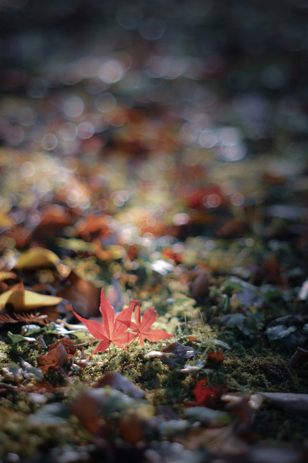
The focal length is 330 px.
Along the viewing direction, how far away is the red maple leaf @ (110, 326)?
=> Around 23.3cm
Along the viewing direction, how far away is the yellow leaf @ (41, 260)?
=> Around 33.3cm
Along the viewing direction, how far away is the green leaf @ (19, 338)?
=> Around 25.0cm
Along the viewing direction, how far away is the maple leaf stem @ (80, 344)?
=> Around 24.1cm
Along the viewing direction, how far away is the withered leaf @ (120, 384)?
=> Around 20.7cm
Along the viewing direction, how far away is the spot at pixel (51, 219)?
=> Around 40.1cm
